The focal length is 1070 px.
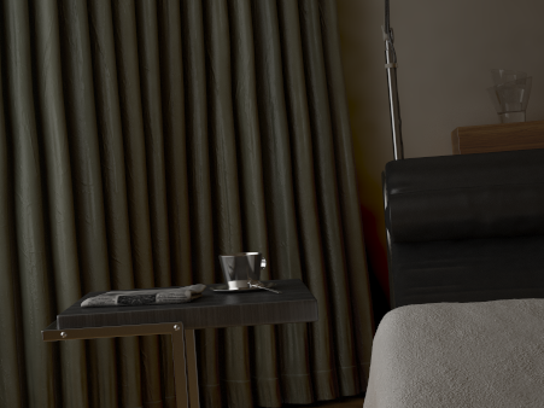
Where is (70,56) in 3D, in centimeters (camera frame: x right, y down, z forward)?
(-60, -44, 314)

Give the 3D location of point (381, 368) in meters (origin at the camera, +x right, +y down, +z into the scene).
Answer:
(0.17, 0.27, 1.78)

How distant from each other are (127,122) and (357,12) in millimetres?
1170

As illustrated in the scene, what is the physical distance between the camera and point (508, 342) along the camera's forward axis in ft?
5.79

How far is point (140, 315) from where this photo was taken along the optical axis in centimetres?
211

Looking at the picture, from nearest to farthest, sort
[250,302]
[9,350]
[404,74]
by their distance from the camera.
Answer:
[250,302]
[9,350]
[404,74]

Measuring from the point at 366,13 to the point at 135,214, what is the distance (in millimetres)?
1304

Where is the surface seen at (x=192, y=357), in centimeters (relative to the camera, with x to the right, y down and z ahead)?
(-20, 37, 262)

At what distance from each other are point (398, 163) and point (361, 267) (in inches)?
31.3

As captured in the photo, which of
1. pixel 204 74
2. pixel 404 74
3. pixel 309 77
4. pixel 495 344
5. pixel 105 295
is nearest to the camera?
pixel 495 344

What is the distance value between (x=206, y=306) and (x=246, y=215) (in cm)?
150

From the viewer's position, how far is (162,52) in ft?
11.2

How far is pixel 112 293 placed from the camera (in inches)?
90.3

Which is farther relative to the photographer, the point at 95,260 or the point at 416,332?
the point at 95,260

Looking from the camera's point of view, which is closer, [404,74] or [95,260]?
[95,260]

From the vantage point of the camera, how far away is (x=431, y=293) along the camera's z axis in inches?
107

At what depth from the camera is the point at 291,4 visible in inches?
145

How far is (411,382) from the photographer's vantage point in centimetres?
169

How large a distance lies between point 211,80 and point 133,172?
0.47 m

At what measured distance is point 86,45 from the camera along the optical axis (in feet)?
10.3

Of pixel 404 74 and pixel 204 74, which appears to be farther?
pixel 404 74

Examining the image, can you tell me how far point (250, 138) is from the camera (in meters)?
3.58

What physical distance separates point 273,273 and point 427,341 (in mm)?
1885
